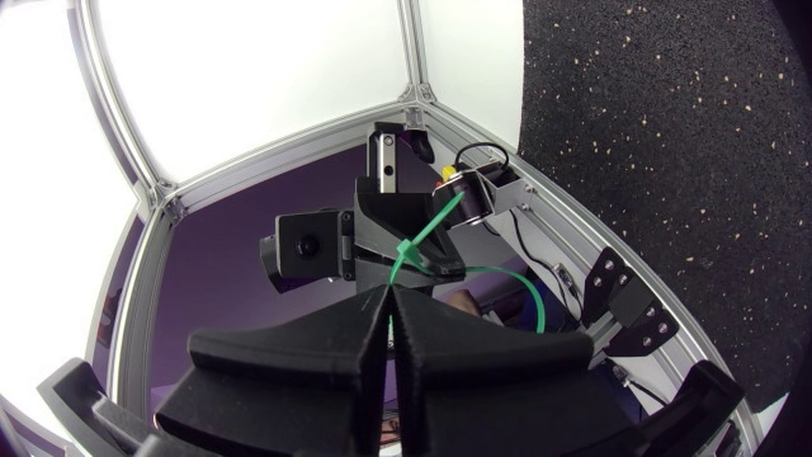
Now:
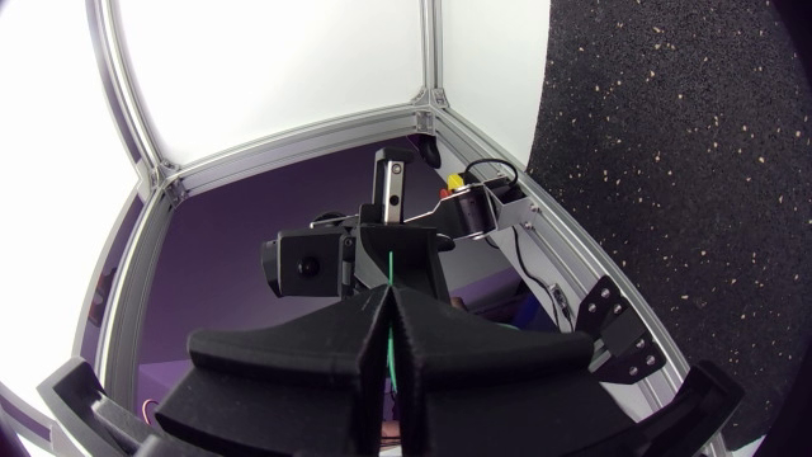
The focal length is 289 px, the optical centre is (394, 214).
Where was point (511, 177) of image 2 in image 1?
[503, 160]
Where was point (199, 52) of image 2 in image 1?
[186, 70]
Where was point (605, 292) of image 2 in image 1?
[609, 264]
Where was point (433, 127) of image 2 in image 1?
[422, 122]
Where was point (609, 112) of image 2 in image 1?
[591, 83]
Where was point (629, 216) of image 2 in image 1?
[624, 184]
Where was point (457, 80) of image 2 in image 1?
[441, 73]
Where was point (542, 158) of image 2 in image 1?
[531, 138]
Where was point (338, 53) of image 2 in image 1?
[321, 59]
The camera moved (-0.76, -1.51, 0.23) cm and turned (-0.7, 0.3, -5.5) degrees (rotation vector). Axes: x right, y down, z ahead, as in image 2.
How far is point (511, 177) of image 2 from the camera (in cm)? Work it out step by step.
In image 1: (503, 160)
Lens distortion: too large to triangulate
Depth: about 45.6 cm
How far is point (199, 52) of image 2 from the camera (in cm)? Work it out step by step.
In image 1: (186, 70)
Lens distortion: too large to triangulate
Depth: about 45.8 cm
